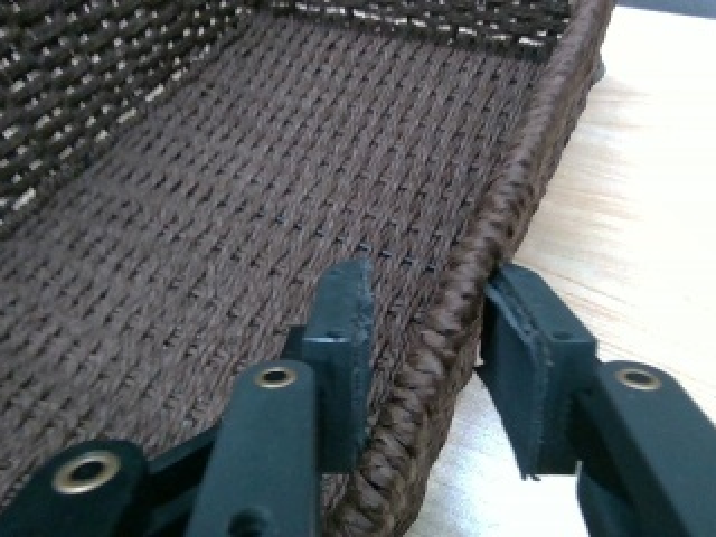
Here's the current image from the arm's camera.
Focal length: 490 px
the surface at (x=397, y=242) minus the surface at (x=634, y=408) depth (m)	0.17
